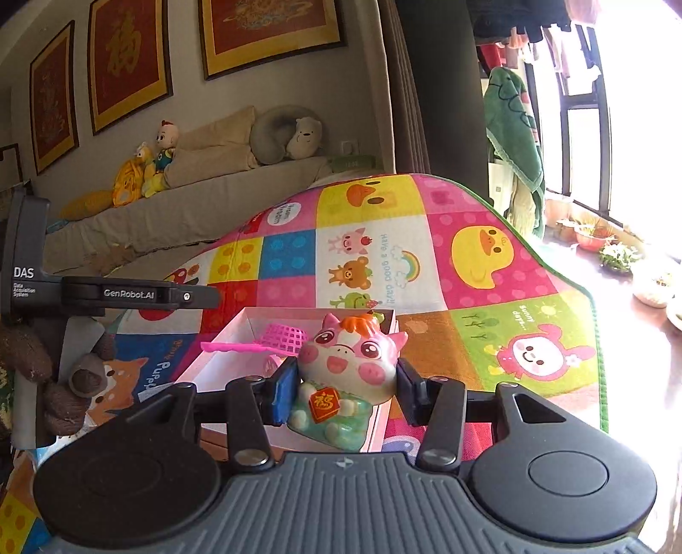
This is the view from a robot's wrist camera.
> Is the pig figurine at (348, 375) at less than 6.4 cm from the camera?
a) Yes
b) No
b) No
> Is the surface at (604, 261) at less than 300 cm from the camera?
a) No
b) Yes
b) Yes
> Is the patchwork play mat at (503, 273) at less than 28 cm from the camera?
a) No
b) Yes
a) No
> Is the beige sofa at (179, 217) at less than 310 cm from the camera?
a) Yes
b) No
a) Yes
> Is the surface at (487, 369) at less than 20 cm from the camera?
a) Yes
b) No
b) No
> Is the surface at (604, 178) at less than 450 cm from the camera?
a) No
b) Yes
b) Yes
